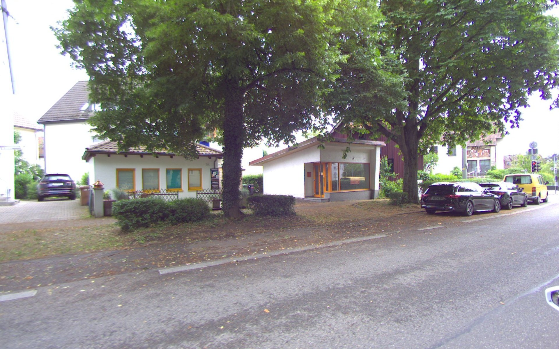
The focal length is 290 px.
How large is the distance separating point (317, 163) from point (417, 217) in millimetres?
9632

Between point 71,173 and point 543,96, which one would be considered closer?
point 543,96

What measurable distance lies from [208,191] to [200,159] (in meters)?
3.05

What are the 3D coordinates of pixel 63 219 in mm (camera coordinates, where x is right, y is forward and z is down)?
(-7296, 9606, 1368)

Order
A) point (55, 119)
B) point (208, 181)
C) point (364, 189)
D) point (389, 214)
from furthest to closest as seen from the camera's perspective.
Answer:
point (55, 119)
point (364, 189)
point (208, 181)
point (389, 214)

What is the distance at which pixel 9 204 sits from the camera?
13.0 m

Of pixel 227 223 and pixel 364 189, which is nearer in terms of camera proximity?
pixel 227 223

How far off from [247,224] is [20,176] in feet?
75.9

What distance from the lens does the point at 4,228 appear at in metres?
7.95

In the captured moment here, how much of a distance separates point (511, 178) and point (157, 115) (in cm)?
2172

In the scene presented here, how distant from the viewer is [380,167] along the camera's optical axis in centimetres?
2349

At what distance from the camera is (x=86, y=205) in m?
13.0

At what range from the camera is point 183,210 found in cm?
846

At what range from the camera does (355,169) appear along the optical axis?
74.3ft

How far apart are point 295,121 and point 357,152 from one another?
41.1 feet

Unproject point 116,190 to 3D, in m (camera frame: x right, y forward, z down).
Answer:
(-6.50, 11.26, 0.53)

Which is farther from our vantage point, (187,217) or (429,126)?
(429,126)

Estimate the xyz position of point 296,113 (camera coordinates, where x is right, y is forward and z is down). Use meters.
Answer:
(0.44, 8.42, -1.78)

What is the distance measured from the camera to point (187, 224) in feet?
26.6

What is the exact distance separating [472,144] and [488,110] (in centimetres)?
5058

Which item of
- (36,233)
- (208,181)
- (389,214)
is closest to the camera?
(36,233)

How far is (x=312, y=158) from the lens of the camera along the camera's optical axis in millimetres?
18849

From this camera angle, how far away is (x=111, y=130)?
7.91m
